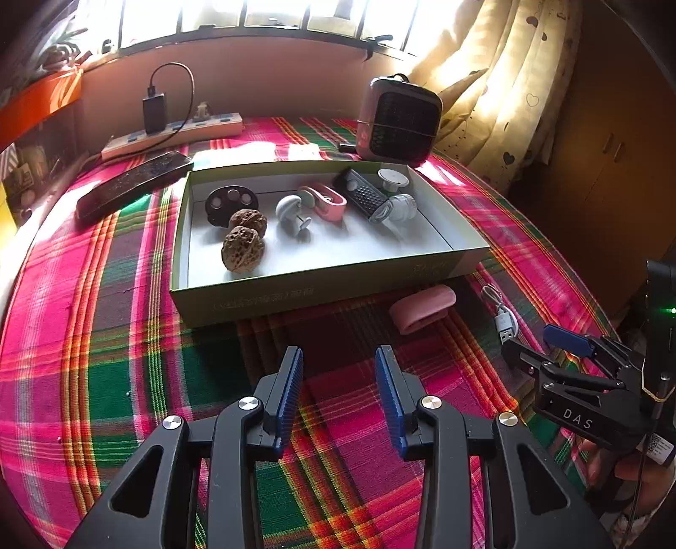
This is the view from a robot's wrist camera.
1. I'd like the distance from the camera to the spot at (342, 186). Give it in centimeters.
It's 25.0 cm away.
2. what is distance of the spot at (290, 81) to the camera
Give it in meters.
Looks like 0.439 m.
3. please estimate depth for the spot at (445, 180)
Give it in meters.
The depth is 0.374 m.
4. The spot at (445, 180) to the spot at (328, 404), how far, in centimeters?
My estimate is 38.4 cm.
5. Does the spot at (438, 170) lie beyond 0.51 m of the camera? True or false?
False.
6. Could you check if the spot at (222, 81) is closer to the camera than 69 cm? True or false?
True.
